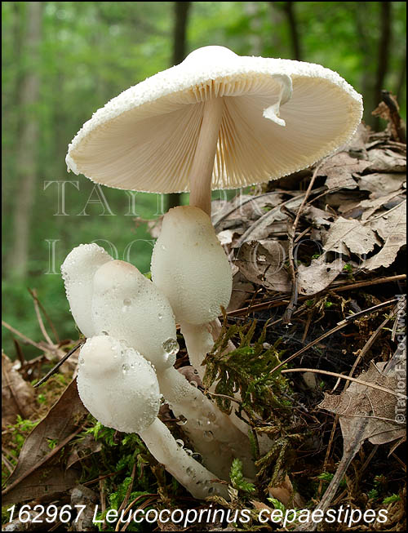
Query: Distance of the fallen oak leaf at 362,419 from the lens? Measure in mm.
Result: 127mm
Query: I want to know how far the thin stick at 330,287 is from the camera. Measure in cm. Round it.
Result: 15cm
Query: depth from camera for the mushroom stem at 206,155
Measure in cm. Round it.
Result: 14cm
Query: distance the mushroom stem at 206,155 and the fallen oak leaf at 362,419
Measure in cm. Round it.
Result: 6cm
